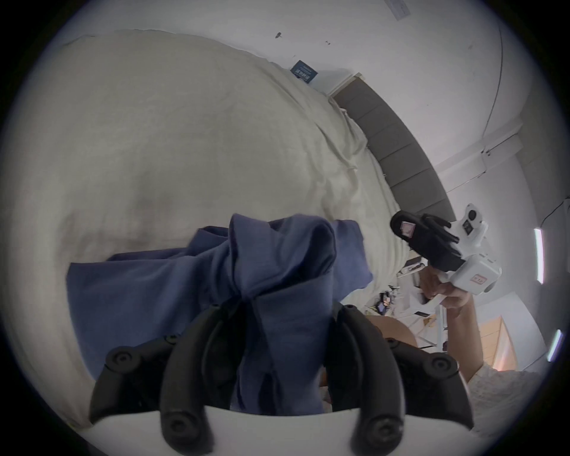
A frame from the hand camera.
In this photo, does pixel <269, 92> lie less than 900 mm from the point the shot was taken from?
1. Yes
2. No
1
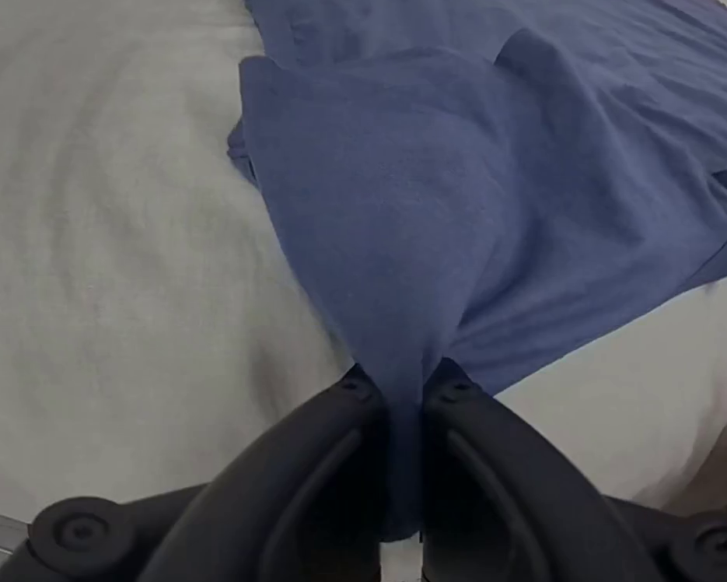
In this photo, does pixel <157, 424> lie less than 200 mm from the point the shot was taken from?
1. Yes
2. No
1
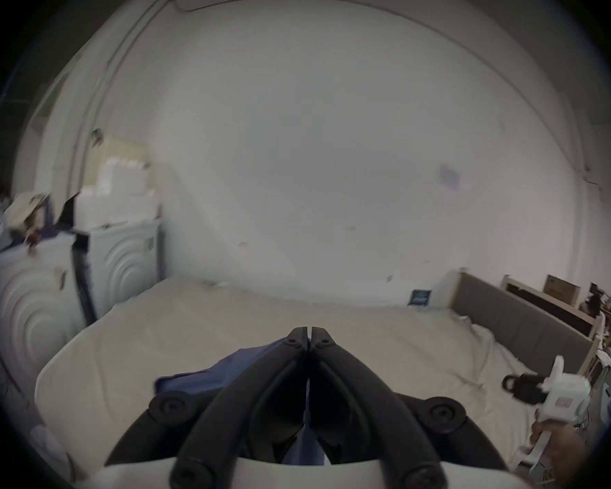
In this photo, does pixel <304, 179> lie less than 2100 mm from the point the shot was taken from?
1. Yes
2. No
1
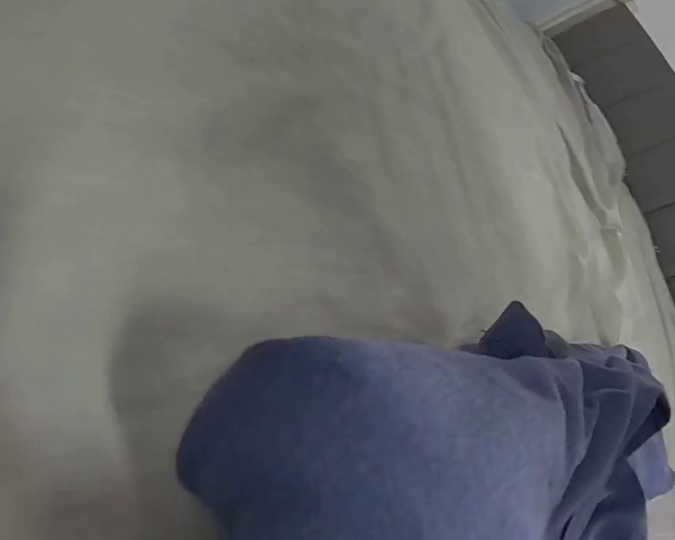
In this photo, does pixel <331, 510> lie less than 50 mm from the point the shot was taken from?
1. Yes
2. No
2
